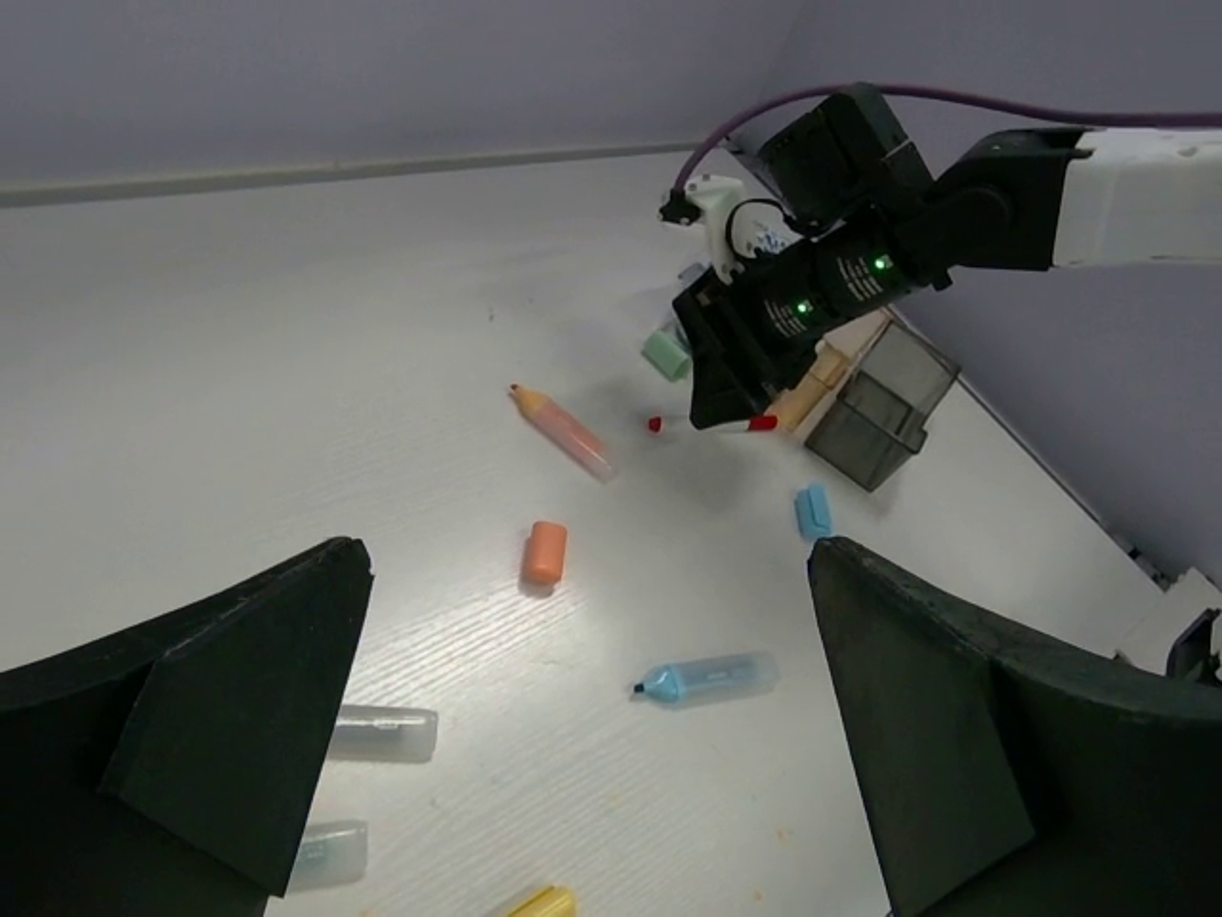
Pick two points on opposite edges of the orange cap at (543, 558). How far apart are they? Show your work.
True size ≈ 4.2 cm
Edges: (540, 586), (548, 522)
Apparent size = √((548 − 540)² + (586 − 522)²) = 64 px
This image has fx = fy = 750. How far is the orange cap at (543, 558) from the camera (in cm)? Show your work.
Distance = focal length × true size ÷ apparent size = 750 × 4.2 ÷ 64 = 49.2 cm
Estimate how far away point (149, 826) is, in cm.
8.3
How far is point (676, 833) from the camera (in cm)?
41.7
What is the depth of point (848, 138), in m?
0.399
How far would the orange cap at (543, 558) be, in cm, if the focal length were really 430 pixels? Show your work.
Distance = focal length × true size ÷ apparent size = 430 × 4.2 ÷ 64 = 28.2 cm
